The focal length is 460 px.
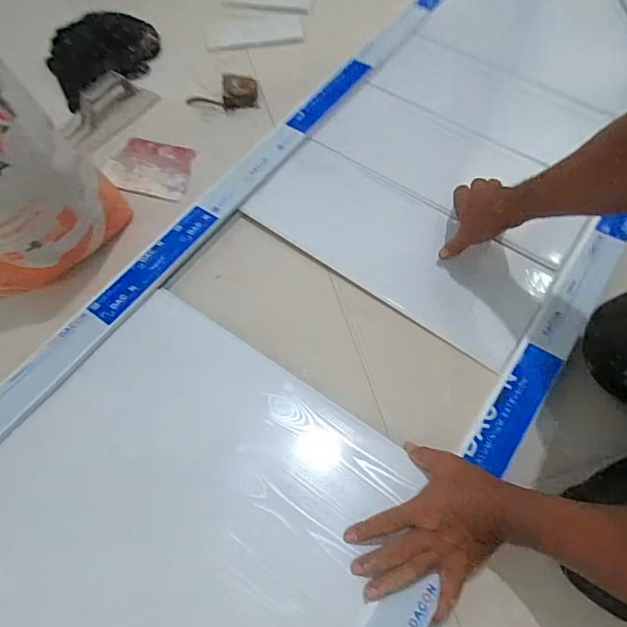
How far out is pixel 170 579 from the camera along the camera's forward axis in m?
0.521

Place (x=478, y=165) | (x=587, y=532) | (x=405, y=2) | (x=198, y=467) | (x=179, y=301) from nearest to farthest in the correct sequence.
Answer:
1. (x=587, y=532)
2. (x=198, y=467)
3. (x=179, y=301)
4. (x=478, y=165)
5. (x=405, y=2)

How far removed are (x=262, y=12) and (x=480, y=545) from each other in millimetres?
1168

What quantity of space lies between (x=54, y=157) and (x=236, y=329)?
0.340 m

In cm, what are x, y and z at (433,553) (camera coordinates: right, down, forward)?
(12.8, 25.6, 49.3)

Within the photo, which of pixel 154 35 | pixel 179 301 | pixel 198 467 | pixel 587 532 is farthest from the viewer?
pixel 154 35

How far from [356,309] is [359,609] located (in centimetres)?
39.7

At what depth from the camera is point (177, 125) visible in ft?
3.043

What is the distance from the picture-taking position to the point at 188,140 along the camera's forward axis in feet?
3.027

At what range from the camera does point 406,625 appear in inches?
19.13

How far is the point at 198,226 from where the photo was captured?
2.462ft

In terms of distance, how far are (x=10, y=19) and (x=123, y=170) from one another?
79.5 cm

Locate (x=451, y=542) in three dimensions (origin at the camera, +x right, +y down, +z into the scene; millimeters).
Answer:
(146, 244, 493)

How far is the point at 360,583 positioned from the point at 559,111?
0.959 meters

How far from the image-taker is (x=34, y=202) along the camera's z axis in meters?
0.583

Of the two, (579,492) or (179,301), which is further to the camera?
(179,301)

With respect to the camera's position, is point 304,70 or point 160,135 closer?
point 160,135

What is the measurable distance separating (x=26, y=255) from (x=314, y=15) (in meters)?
0.885

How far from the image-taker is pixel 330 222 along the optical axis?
797 millimetres

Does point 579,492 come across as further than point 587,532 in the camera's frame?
Yes

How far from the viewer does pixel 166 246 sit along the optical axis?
734 mm

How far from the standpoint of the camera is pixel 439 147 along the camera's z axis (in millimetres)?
892

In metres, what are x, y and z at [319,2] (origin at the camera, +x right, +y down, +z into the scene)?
(0.013, -0.735, 1.097)
